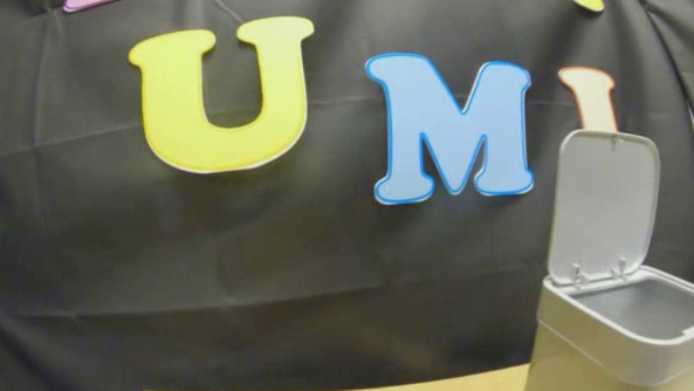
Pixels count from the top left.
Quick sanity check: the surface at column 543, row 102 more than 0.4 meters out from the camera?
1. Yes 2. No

1.

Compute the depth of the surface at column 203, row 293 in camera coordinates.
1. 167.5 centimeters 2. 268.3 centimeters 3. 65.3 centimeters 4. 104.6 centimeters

3.

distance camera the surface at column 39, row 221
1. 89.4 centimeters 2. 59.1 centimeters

2.

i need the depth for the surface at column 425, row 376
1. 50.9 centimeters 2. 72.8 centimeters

2.

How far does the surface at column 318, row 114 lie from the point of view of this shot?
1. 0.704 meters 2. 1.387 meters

1.

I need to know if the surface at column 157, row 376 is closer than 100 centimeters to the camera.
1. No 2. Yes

2.

